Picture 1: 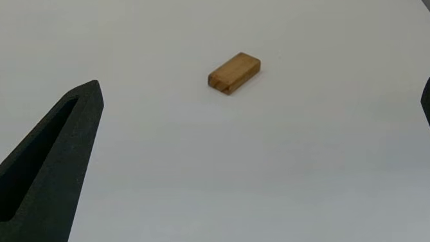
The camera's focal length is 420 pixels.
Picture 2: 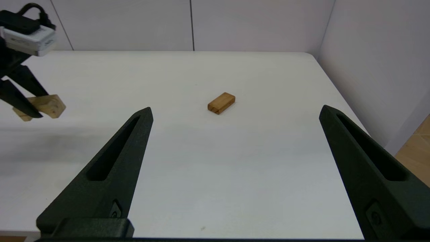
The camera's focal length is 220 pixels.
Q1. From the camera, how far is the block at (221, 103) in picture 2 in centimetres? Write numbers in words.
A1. forty-three centimetres

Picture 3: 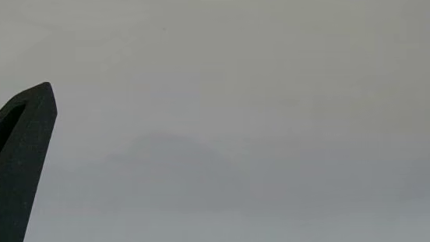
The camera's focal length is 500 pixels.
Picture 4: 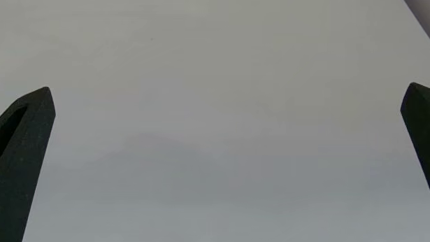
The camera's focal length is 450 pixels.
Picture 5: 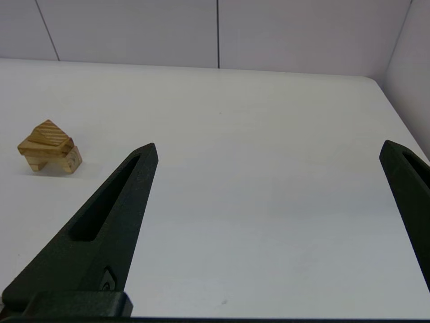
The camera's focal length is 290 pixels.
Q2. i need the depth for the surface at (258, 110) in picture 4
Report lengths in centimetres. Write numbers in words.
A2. forty-three centimetres

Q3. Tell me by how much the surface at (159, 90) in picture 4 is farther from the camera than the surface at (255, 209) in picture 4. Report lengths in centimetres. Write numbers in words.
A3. eleven centimetres

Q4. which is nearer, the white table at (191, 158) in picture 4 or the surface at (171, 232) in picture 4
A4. the surface at (171, 232) in picture 4

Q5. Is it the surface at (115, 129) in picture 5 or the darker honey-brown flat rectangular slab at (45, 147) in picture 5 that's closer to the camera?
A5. the darker honey-brown flat rectangular slab at (45, 147) in picture 5

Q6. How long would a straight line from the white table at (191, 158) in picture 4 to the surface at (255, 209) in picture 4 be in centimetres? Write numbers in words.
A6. seven centimetres

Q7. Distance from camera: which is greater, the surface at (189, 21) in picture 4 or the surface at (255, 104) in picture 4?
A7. the surface at (189, 21) in picture 4

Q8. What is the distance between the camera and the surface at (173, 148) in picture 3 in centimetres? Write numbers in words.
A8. thirty-eight centimetres

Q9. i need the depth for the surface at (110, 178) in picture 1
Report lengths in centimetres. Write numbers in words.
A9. thirty-five centimetres

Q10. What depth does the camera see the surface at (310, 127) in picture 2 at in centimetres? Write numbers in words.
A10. forty centimetres

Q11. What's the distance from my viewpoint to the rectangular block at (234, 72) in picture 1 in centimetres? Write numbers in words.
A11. forty-three centimetres

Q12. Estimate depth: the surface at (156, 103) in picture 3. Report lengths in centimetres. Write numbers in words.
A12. forty-two centimetres

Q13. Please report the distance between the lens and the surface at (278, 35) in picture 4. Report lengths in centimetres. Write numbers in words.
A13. fifty-four centimetres

